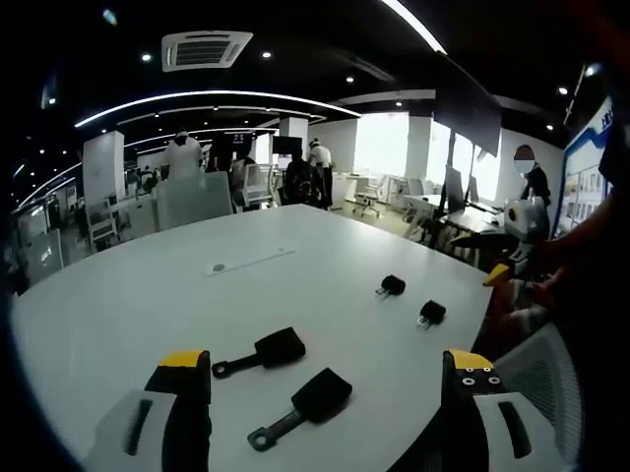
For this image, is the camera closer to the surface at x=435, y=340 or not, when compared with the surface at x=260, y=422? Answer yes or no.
No.
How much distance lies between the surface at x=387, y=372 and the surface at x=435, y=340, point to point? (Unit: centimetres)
About 12.6 centimetres.
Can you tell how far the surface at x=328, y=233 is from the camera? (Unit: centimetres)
About 83.6 centimetres.
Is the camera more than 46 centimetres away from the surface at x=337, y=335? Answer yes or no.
No.
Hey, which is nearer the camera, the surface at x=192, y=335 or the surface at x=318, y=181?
The surface at x=192, y=335.
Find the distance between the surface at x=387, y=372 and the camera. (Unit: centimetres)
About 28.1 centimetres.
